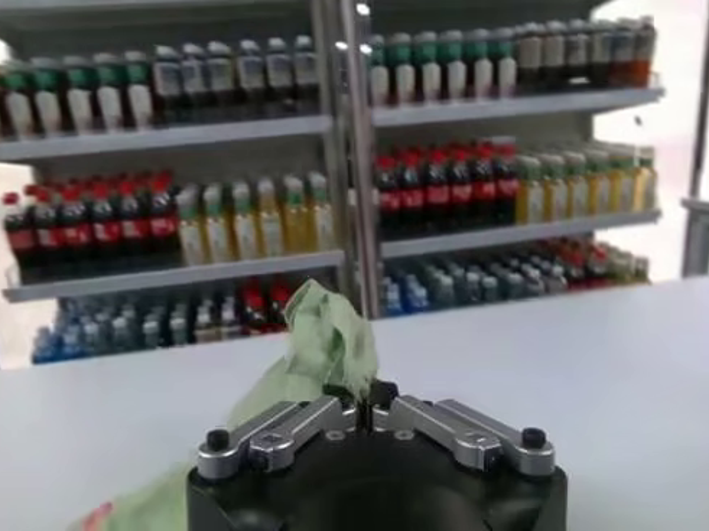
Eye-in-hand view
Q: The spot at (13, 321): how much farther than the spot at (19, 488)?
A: 132.0 centimeters
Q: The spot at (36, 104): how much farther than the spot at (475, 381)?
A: 65.4 centimeters
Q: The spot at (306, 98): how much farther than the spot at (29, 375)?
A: 74.0 centimeters
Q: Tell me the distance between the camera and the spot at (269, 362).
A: 53.2 centimeters
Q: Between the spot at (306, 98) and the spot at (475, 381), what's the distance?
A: 100.4 centimeters
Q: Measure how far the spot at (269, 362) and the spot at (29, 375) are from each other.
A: 28.1 centimeters
